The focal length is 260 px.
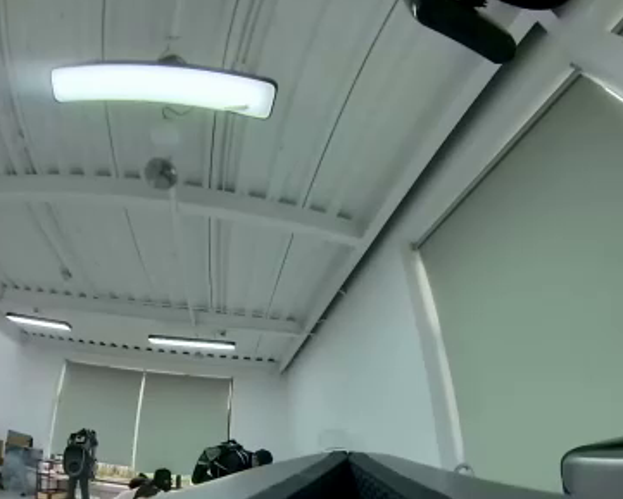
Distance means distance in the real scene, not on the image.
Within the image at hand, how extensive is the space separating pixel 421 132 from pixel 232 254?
1.96 metres

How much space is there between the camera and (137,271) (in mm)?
2751

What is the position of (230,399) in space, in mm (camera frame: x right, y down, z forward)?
(-1712, 2886, 4570)

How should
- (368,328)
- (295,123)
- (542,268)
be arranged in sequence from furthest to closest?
(368,328) > (295,123) > (542,268)

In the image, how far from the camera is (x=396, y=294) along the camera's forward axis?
1.85 metres

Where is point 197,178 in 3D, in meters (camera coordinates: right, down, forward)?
(-0.849, -0.554, 1.989)

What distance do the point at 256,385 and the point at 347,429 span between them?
335.1cm

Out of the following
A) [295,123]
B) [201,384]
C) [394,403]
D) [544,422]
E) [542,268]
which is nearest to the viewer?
[544,422]

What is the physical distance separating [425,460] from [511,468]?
495 mm

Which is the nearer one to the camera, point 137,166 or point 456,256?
point 456,256

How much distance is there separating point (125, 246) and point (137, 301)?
112.8 centimetres

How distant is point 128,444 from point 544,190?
6477 millimetres

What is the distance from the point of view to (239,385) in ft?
15.54

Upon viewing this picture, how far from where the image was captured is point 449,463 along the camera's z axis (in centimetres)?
94.7

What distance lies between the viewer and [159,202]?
6.130ft

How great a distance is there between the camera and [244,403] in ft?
14.86

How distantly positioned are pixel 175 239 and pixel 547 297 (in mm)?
2676

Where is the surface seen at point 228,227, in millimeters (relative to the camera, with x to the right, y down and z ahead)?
(-729, -213, 2367)

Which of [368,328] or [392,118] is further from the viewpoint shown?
[368,328]

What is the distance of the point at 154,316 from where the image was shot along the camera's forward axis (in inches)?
127.40

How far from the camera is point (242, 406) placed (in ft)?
14.67

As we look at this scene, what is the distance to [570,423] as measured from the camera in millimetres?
570

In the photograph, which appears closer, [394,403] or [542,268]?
[542,268]
